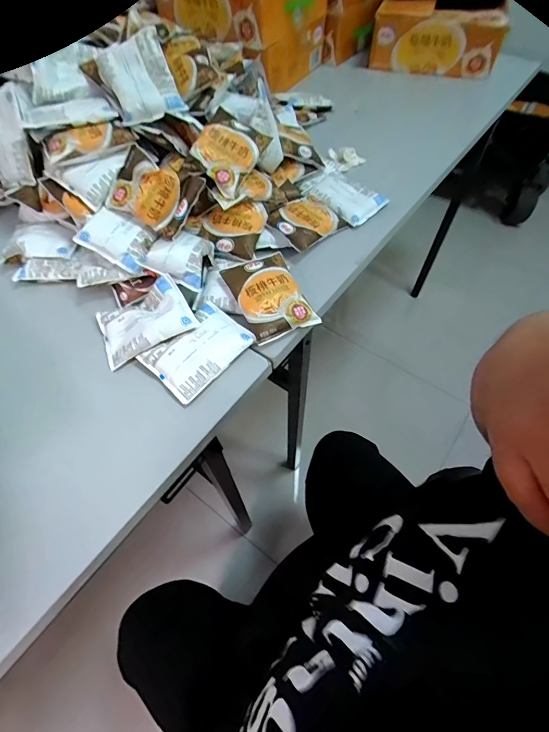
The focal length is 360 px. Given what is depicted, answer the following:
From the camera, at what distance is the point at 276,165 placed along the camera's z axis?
0.62m

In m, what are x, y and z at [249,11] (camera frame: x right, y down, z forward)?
(-0.051, -0.719, 0.739)

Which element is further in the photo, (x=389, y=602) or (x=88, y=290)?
(x=88, y=290)

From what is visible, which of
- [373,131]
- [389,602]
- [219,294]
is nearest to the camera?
[389,602]

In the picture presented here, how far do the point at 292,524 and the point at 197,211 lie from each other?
916 millimetres

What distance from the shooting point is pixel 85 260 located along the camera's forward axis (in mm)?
556

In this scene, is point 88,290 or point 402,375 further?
point 402,375

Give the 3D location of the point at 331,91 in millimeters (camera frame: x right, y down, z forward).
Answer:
(162, -782, 1039)

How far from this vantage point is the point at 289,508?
113.6cm

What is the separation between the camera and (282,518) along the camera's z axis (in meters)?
1.11

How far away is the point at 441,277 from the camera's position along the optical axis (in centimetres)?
144.0

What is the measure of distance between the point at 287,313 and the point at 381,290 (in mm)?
1296

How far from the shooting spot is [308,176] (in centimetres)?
67.6

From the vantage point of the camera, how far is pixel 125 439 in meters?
0.47

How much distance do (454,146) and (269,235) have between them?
2.221 ft

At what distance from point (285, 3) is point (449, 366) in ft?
4.97

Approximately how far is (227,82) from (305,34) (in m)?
0.48

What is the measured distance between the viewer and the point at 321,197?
2.095 feet

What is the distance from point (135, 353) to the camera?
47.5 centimetres

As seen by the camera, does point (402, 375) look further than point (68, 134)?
Yes

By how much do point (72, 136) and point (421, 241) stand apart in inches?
47.77

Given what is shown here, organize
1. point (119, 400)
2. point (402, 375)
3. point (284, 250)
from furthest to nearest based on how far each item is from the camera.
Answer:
point (402, 375), point (284, 250), point (119, 400)

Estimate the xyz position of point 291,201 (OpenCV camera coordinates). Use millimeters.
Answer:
(28, -274, 608)
